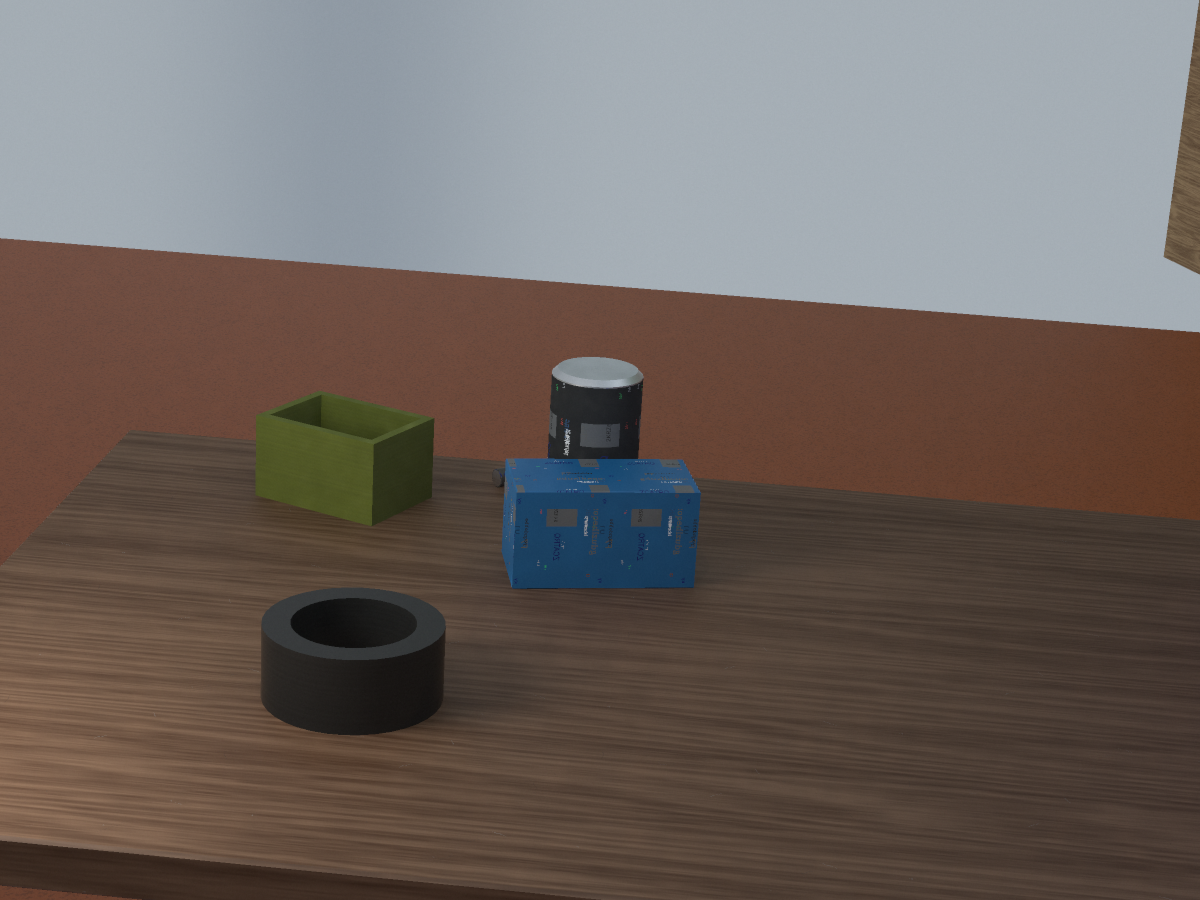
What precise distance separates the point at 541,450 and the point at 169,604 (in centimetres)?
328.8

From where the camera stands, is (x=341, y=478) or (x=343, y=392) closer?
(x=341, y=478)

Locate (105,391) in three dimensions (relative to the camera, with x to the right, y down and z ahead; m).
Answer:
(-1.086, -0.128, 4.997)

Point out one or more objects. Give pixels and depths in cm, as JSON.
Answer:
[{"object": "bin", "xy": [344, 460], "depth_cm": 165.3}]

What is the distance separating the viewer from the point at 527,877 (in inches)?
46.66

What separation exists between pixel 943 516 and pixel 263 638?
0.611m

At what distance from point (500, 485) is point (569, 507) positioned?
0.689 feet

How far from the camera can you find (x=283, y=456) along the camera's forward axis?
66.17 inches

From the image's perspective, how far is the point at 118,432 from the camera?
474.0 centimetres

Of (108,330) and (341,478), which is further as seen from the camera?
(108,330)

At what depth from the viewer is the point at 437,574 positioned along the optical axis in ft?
5.168

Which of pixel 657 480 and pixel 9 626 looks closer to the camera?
pixel 9 626

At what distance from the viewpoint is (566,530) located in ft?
5.081

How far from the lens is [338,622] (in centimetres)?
140.6

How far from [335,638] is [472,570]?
0.195m

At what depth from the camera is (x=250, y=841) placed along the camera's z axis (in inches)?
47.44

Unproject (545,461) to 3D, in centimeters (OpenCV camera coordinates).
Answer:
(-3.8, 0.8, 159.6)

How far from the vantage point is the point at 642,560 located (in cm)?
156.4
